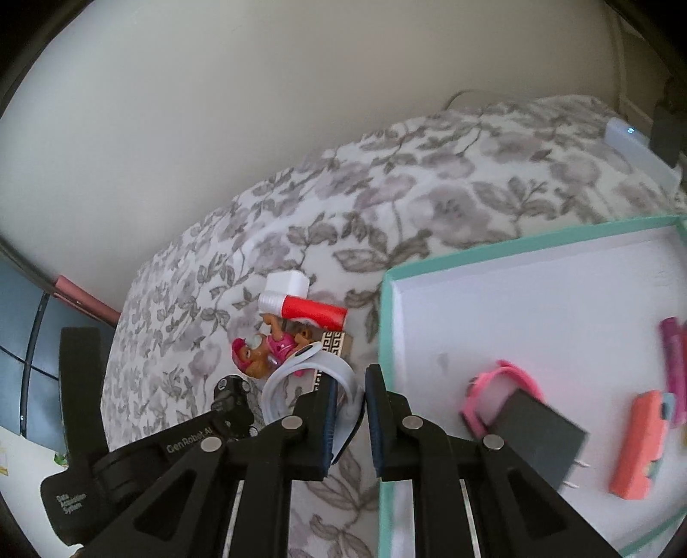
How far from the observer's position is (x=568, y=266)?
146 mm

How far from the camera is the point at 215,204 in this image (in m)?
0.51

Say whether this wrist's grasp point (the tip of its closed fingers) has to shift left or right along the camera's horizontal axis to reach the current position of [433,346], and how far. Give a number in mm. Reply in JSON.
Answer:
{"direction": "right", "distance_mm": 59}

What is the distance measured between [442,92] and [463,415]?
42.4cm

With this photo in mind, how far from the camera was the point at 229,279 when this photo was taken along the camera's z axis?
13.41 inches

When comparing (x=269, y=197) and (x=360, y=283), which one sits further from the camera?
(x=269, y=197)

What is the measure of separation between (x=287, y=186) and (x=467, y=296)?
0.32 metres

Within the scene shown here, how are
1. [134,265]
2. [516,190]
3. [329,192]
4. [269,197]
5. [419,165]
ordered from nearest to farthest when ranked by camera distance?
[516,190]
[419,165]
[329,192]
[269,197]
[134,265]

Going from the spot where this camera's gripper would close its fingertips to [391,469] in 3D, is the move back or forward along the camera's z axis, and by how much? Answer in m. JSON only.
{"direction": "back", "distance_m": 0.067}

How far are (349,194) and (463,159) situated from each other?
0.14 meters

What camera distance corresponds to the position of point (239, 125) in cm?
35.7

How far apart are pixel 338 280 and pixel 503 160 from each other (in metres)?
0.22

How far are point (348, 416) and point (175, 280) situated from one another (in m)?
0.50

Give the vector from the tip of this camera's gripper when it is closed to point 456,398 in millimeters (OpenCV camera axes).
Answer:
(70, 26, 26)

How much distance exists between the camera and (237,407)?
0.635 ft

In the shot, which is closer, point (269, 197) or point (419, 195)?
point (419, 195)

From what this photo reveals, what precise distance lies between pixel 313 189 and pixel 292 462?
339 mm

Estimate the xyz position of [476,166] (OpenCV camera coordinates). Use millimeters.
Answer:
(134, -142, 226)

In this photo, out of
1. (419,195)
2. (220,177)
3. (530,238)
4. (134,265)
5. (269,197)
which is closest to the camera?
(530,238)

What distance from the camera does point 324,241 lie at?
0.28m

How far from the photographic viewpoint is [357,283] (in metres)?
0.23

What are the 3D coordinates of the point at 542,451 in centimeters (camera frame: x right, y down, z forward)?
(8.9, 6.8, 8.2)

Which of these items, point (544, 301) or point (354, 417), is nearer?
point (354, 417)

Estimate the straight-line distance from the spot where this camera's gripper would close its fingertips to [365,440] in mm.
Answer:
78

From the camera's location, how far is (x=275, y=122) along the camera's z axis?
359 mm

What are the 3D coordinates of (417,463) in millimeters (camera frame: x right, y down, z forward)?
(19, 45, 62)

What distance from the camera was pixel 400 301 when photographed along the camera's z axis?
203mm
